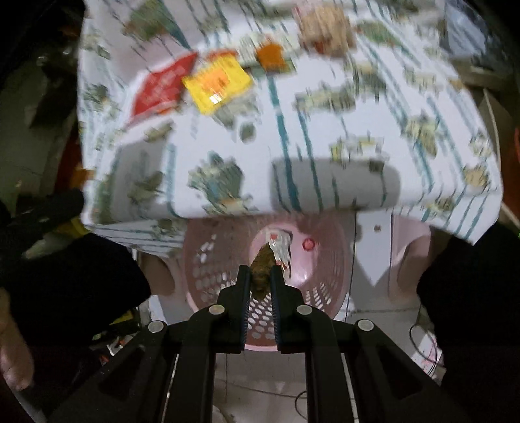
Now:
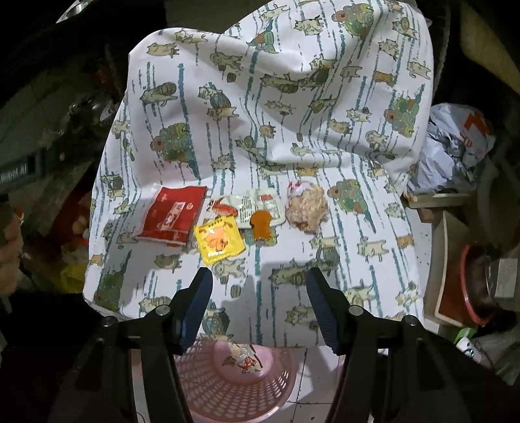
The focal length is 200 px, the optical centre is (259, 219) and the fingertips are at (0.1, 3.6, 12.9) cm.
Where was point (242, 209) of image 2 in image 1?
[242, 47]
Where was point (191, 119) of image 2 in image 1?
out of view
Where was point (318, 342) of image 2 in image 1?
[386, 194]
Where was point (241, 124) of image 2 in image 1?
out of view
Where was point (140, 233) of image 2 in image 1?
[128, 121]
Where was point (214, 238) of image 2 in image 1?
[208, 79]
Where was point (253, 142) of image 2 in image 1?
out of view
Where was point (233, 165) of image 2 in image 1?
[227, 24]
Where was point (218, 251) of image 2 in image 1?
[217, 92]
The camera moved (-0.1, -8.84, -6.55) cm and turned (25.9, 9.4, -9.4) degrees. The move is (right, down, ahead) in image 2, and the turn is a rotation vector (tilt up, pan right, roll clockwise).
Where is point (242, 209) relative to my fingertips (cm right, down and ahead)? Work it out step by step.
Match in image 1: (242, 47)
Lens distortion: too large to triangulate
Depth by eye ~ 28.8 cm
Right of the camera = (x - centre x) * depth / focal length = (242 - 259) * 28.8 / 200 = -2.4 cm
Down from the camera = (y - centre y) * depth / focal length = (209 - 219) * 28.8 / 200 = -1.4 cm
From the fingertips = (right, down, depth) - fingertips = (-2.4, -1.4, 28.8) - (0.1, 3.6, 12.9) = (-2.5, -5.0, 15.9) cm
Between the fingers? no
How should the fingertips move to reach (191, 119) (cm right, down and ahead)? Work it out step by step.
Match in image 1: out of view, so can't triangulate
Depth by eye ~ 24.8 cm
Right of the camera ~ -9.8 cm
Down from the camera ~ -14.1 cm
From the fingertips = (right, down, depth) - fingertips = (-9.8, -14.1, 24.8) - (0.1, 3.6, 12.9) = (-9.9, -17.7, 11.9) cm
Between the fingers? no
